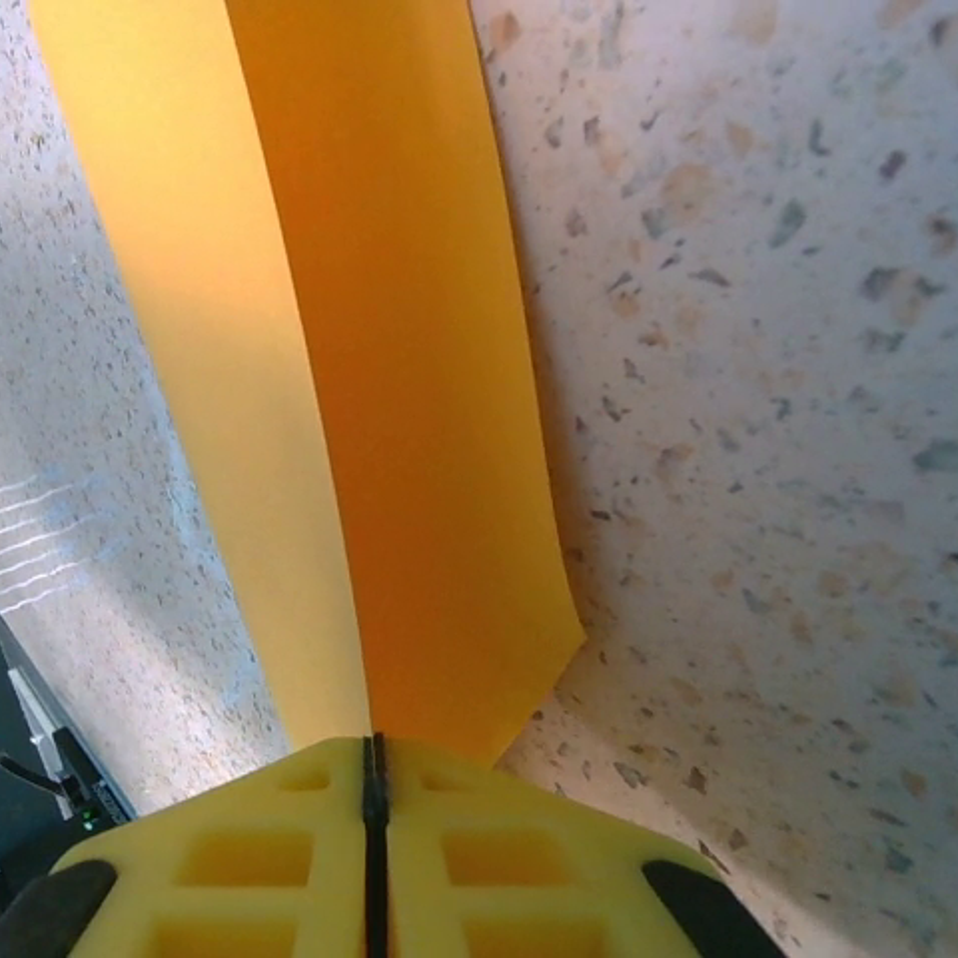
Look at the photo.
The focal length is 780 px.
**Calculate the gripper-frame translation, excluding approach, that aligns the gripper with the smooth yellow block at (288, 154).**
left 0.8 cm / up 6.8 cm

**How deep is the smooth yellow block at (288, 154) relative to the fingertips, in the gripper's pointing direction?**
1.0 cm

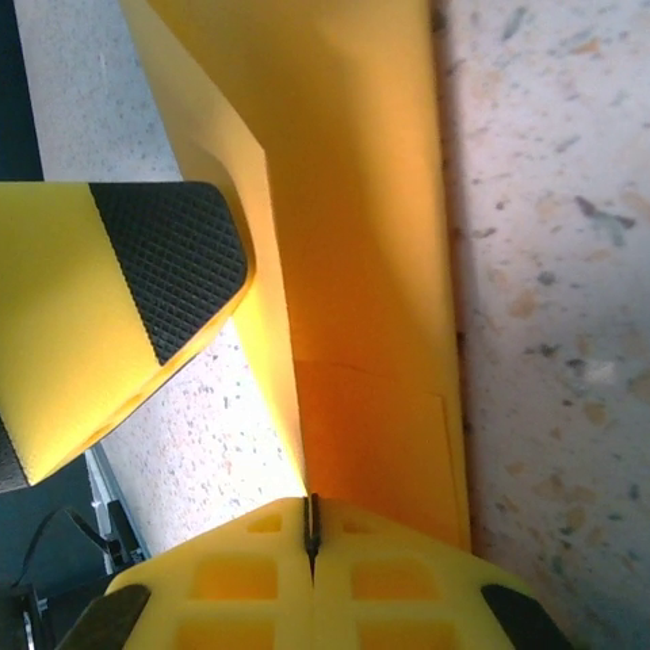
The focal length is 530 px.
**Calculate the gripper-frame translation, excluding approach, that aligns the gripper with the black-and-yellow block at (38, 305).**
left 4.4 cm / up 3.9 cm

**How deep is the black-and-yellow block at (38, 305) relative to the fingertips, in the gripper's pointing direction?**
0.8 cm

